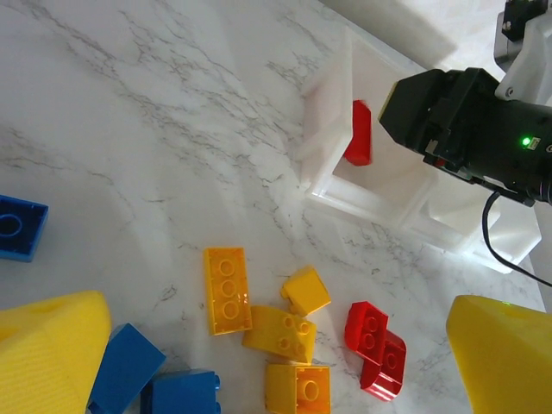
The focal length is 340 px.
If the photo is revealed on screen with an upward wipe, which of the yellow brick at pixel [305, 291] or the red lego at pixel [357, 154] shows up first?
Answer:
the yellow brick
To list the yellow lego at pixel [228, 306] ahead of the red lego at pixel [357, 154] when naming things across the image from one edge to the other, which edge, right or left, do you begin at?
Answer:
left
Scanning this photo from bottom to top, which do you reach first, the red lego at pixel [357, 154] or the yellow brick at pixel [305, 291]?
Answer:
the yellow brick
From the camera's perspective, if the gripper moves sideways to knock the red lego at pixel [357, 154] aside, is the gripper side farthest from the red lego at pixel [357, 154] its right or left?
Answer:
left
